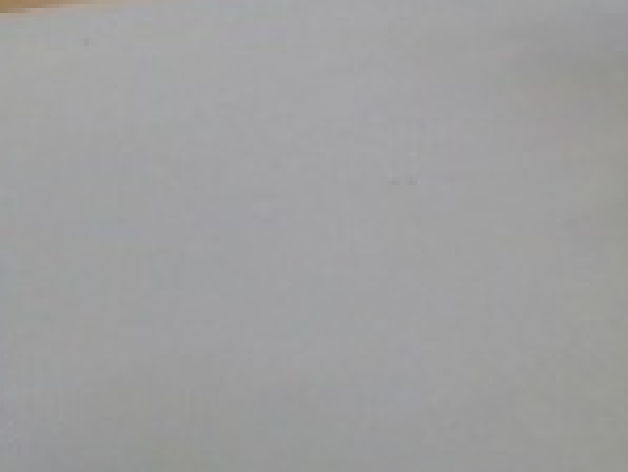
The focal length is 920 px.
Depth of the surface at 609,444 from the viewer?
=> 23.3 cm.
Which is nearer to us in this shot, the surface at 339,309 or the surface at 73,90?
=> The surface at 339,309.
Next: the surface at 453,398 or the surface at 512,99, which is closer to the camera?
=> The surface at 453,398.
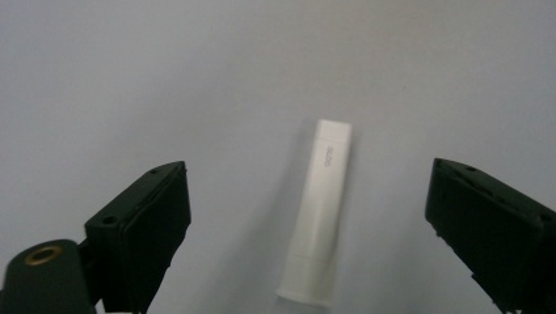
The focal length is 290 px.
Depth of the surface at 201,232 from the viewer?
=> 15.7 cm.
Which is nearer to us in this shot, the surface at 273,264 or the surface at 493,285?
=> The surface at 493,285.
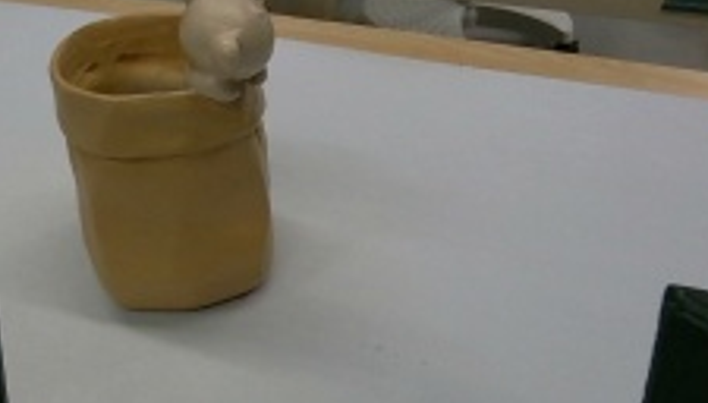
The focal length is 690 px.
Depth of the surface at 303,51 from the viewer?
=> 42.3 cm.
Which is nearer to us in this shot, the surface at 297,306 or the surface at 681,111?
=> The surface at 297,306.
